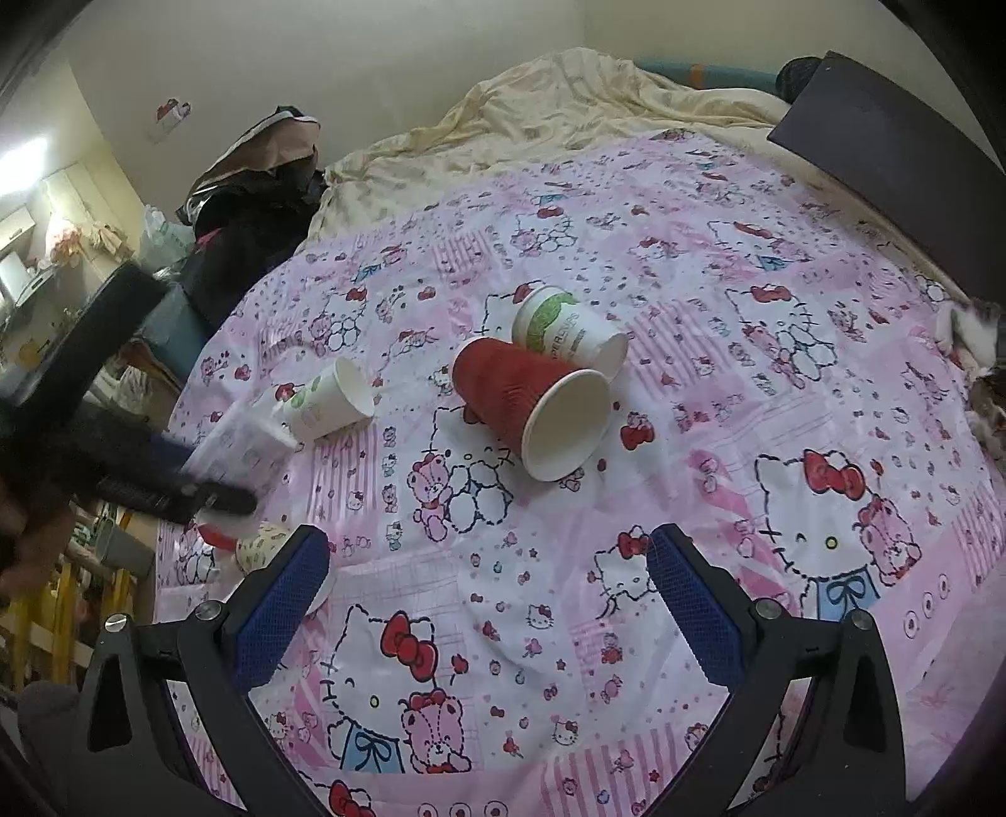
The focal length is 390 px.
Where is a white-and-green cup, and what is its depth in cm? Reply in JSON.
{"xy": [566, 330], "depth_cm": 29.6}
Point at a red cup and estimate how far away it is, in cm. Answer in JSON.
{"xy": [535, 403], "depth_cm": 24.4}
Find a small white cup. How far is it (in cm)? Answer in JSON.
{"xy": [331, 403], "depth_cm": 35.5}
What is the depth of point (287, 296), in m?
0.633
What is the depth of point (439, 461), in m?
0.337
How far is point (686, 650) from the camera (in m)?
0.176
